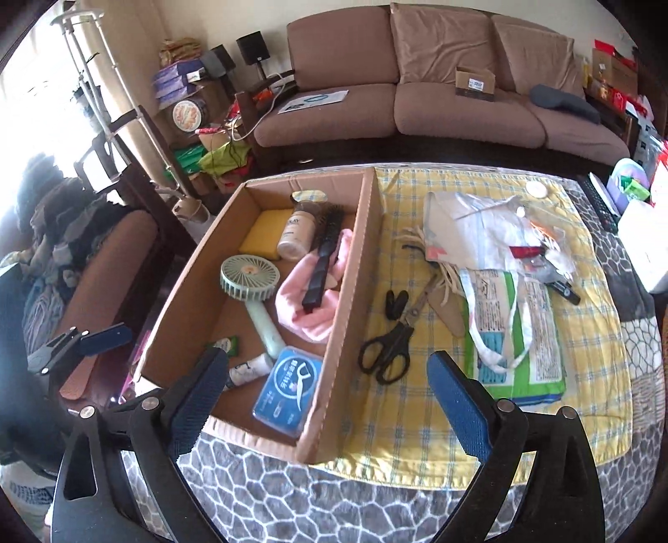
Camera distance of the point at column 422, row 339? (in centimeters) About 27.9 cm.
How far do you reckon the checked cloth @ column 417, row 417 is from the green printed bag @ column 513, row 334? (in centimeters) About 14.2 cm.
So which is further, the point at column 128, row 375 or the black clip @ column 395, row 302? The point at column 128, row 375.
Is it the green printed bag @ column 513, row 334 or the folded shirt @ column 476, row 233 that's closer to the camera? The green printed bag.
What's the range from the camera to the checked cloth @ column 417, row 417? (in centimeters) About 22.7 cm.
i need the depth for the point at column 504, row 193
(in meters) About 0.384 m.
